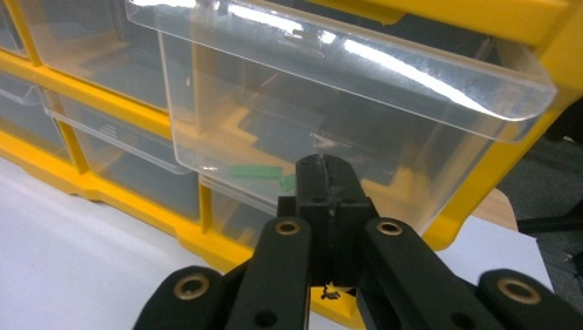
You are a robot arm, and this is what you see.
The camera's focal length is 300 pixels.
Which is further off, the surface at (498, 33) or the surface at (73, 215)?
The surface at (73, 215).

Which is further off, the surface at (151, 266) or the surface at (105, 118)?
The surface at (151, 266).

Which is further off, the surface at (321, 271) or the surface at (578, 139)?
The surface at (578, 139).

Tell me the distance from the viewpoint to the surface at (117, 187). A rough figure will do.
246 mm.

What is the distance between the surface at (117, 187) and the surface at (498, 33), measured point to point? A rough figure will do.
265 mm.

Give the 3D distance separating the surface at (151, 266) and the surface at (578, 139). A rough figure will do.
2299 mm.

